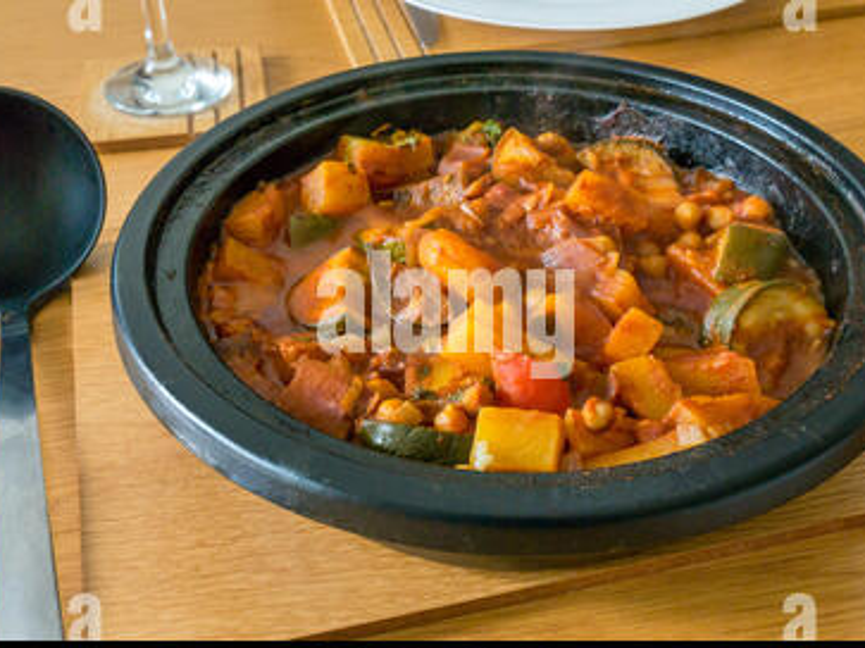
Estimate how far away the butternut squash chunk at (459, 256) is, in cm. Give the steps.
Edge pixels: (427, 230), (491, 271)
Physical size: about 3.0 cm
Apparent size = sqrt((491 - 427)^2 + (271 - 230)^2) = 76 px
Focal length: about 1440 px
Distance from the camera = focal length * physical size / apparent size = 1440 * 3.0 / 76 = 56.8 cm
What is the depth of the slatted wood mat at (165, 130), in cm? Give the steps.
Edge pixels: (78, 112), (269, 90)
Physical size: about 10.0 cm
Apparent size = sqrt((269 - 78)^2 + (112 - 90)^2) = 192 px
Distance from the camera = focal length * physical size / apparent size = 1440 * 10.0 / 192 = 75.0 cm
